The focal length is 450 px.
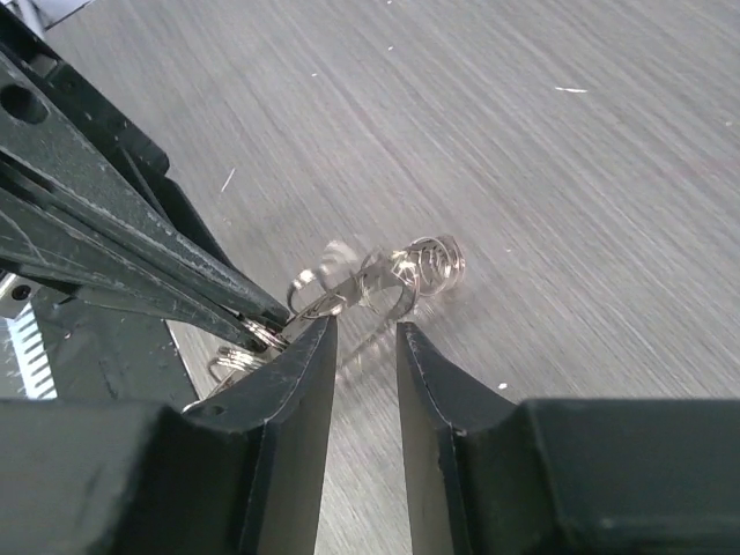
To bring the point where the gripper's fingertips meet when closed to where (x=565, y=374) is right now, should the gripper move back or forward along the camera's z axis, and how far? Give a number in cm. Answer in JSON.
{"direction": "forward", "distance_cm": 14.3}

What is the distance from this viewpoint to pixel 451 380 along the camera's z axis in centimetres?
9.2

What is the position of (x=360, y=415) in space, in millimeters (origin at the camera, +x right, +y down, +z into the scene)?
(-8, 95, 309)

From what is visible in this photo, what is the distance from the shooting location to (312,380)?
9.5cm

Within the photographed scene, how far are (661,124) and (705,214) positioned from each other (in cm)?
7.7

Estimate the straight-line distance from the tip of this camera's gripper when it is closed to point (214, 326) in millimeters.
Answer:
48

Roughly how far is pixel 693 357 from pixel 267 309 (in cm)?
28.1

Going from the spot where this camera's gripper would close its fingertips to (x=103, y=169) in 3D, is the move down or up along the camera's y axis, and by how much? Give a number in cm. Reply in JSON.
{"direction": "up", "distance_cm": 4.5}

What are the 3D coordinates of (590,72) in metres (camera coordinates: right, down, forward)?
(0.174, -0.163, 0.358)

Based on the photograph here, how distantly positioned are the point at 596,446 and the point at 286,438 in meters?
0.047

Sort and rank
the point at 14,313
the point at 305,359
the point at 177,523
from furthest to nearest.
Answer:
the point at 14,313, the point at 305,359, the point at 177,523

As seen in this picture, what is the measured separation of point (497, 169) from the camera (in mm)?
347

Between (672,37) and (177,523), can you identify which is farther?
(672,37)

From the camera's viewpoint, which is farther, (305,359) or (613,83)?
(613,83)

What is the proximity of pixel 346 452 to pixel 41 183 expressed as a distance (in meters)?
0.249

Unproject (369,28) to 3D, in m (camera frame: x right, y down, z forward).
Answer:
(-0.002, -0.229, 0.415)

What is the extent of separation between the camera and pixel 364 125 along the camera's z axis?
15.06 inches

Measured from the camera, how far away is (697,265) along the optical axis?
0.977 feet

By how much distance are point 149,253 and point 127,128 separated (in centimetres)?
6.2

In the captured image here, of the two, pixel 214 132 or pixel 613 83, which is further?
pixel 214 132

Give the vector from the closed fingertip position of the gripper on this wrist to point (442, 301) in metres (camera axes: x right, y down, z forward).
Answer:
(0.053, -0.001, 0.173)

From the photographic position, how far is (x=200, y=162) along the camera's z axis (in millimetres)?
403

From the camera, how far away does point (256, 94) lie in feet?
1.364

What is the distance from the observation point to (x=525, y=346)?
30.3 cm

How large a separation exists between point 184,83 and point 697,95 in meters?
0.442

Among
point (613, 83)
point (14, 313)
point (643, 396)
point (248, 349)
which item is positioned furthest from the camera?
point (613, 83)

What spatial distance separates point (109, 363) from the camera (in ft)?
1.168
